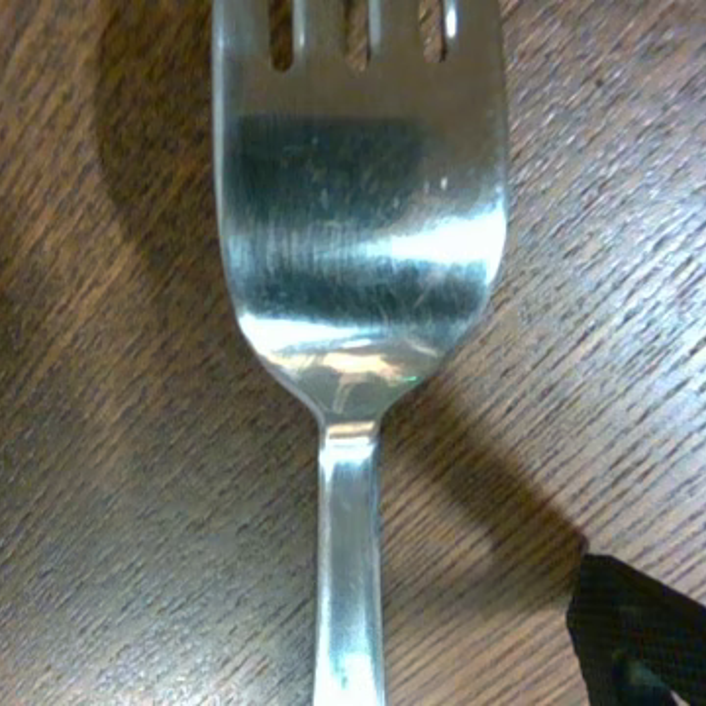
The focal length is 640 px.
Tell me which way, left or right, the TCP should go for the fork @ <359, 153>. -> Right
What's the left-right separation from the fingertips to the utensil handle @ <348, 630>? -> 13 millimeters right
